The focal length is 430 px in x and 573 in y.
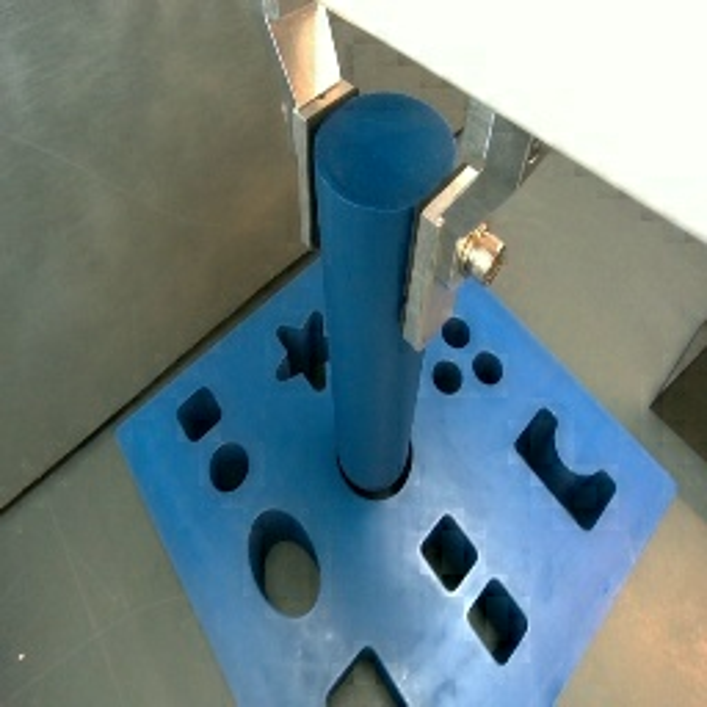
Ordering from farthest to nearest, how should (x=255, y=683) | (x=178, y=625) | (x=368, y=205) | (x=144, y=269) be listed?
(x=144, y=269) → (x=178, y=625) → (x=255, y=683) → (x=368, y=205)

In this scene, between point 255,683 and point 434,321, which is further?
point 255,683

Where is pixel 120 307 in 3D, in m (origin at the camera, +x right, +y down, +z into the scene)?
(-0.155, -0.025, 0.295)

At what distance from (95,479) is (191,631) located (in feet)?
0.35

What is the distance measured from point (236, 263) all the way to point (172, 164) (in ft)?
0.22

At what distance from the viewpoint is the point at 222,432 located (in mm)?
250

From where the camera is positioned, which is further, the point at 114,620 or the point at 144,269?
the point at 144,269

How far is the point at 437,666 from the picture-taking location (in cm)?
20.0

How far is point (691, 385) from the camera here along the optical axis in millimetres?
282

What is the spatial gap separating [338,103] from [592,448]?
0.21m

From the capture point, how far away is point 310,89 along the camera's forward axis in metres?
0.13

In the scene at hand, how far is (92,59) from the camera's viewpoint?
10.76 inches

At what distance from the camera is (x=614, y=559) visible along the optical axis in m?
0.22

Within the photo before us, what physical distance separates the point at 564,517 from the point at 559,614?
0.125 ft

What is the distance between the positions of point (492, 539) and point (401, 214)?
16.2 cm

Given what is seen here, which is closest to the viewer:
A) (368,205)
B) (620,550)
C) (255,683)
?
(368,205)

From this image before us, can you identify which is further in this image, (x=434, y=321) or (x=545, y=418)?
(x=545, y=418)

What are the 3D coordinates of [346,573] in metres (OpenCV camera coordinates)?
(0.001, 0.082, 0.218)

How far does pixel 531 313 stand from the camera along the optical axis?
13.74 inches

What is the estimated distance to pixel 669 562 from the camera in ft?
0.88

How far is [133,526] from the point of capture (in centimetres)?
27.7

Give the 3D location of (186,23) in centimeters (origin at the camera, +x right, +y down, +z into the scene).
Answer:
(-11.0, -17.3, 29.6)

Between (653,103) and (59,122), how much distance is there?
31.5 cm
